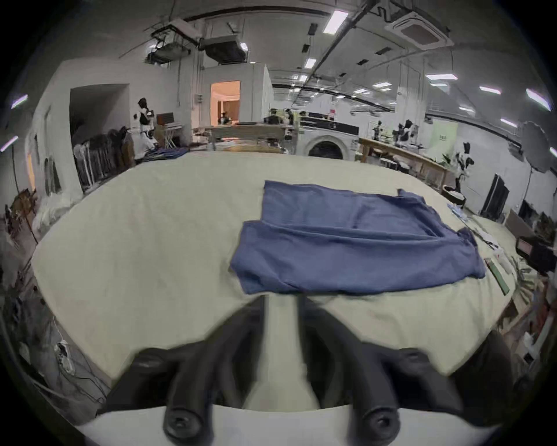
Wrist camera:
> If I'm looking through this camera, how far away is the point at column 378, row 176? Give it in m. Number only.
0.783
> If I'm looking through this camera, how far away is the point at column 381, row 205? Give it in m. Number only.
0.428
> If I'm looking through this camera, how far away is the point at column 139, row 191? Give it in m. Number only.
0.416
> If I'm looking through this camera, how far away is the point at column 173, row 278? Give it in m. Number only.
0.196
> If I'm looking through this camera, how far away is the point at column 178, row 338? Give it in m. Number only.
0.130
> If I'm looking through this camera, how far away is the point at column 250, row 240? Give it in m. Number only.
0.271
